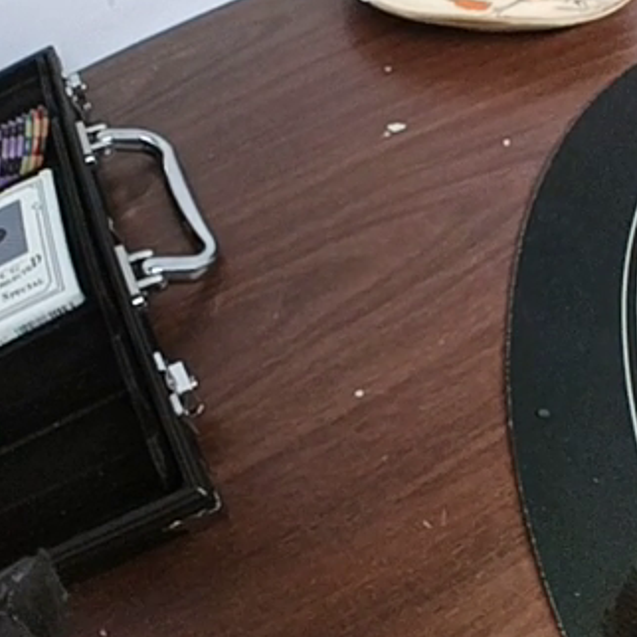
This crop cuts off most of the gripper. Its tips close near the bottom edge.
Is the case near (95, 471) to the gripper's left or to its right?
left

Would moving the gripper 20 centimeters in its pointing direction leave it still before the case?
no

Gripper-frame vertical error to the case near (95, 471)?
8.1 centimeters down

